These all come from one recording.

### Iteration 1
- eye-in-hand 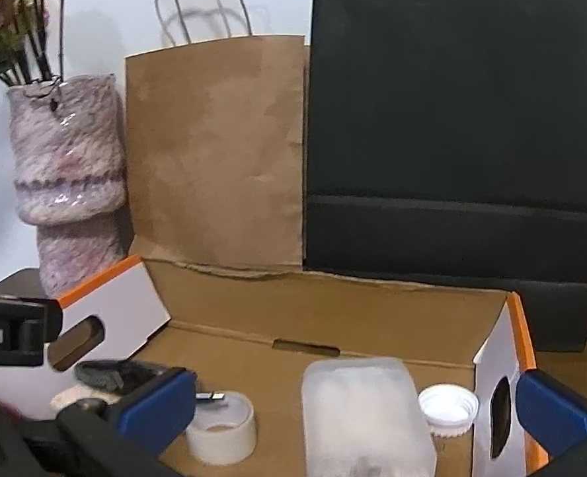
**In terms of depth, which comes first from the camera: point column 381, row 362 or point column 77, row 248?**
point column 381, row 362

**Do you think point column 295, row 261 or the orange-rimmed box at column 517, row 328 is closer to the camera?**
the orange-rimmed box at column 517, row 328


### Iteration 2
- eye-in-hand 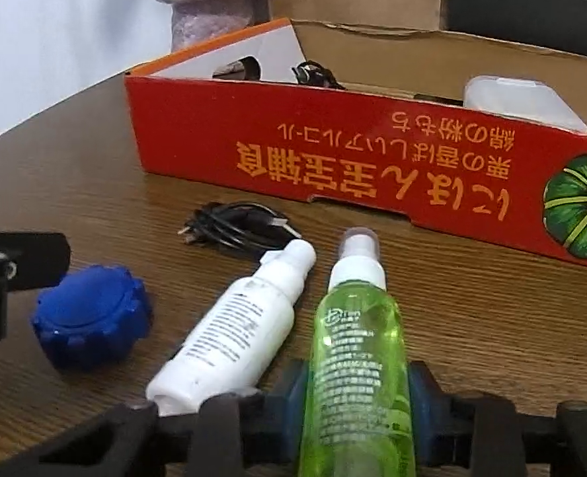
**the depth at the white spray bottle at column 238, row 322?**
166 mm


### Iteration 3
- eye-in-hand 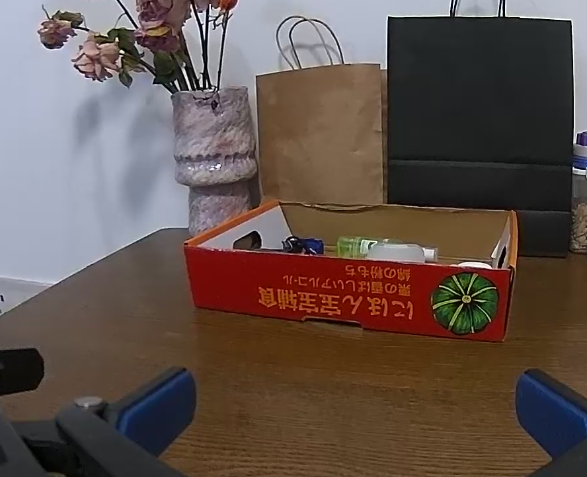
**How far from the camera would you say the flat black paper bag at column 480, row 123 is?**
600 mm

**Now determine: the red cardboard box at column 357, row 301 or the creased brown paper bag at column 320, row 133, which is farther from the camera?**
the creased brown paper bag

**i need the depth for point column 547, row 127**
566 mm

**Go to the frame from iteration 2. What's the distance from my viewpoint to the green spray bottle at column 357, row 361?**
124 mm

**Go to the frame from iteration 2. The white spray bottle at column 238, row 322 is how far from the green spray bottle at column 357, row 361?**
55 mm

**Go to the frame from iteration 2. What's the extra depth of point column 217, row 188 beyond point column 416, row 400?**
194 mm

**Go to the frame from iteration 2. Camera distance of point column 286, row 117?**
254 mm

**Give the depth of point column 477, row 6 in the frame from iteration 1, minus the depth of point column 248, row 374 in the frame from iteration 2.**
172 mm

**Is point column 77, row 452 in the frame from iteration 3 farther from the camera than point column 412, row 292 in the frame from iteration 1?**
no

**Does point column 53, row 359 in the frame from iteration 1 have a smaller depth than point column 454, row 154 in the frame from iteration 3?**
yes

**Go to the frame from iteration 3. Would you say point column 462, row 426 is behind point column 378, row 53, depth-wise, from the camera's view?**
no

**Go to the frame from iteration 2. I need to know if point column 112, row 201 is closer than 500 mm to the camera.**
yes

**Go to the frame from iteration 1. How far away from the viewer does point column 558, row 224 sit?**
355 mm

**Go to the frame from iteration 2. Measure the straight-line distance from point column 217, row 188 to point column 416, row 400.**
219 mm

